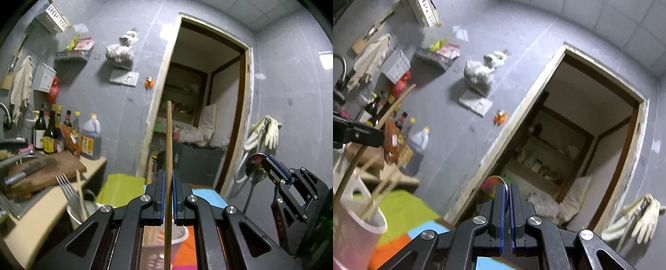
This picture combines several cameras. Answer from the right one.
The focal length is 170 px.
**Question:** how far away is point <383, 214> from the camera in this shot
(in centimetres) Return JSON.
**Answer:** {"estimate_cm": 29.8}

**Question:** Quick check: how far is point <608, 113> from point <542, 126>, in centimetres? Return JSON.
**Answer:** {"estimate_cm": 88.7}

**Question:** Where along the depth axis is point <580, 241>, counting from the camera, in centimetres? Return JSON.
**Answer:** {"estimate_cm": 5.7}

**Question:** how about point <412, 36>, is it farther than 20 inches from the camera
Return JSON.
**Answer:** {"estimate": true}

